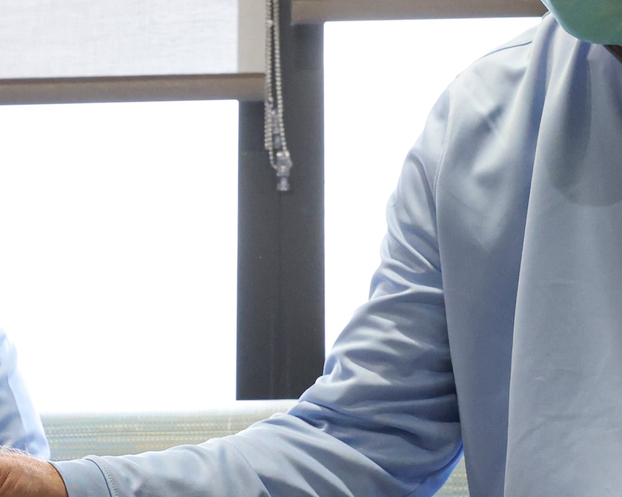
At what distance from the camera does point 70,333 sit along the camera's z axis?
8.99 ft

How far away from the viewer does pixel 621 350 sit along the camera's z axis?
1298 mm

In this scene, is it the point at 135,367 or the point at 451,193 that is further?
the point at 135,367

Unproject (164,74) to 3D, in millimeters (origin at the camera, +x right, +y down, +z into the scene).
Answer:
(-289, -344, 2745)

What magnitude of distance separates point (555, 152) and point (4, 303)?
1.61 metres

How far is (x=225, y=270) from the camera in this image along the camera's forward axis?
2779 millimetres

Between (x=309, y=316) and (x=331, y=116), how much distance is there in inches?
16.3

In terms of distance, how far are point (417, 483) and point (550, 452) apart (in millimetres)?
221

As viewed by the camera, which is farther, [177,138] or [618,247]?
[177,138]

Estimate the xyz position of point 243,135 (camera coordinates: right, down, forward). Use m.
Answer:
(-0.14, -0.23, 2.83)

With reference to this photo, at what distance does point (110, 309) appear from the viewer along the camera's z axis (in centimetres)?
275

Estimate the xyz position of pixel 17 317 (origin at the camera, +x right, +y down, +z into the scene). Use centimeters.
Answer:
(-59, 14, 275)

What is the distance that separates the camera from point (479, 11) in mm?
2766

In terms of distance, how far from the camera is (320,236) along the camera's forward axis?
2799 millimetres

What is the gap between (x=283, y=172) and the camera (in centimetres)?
273

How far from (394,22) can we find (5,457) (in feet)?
5.87

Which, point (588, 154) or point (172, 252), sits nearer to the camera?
point (588, 154)

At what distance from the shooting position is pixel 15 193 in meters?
2.79

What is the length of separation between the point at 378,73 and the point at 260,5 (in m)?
0.28

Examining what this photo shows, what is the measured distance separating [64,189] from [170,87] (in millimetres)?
298

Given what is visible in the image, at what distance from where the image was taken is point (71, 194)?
279cm
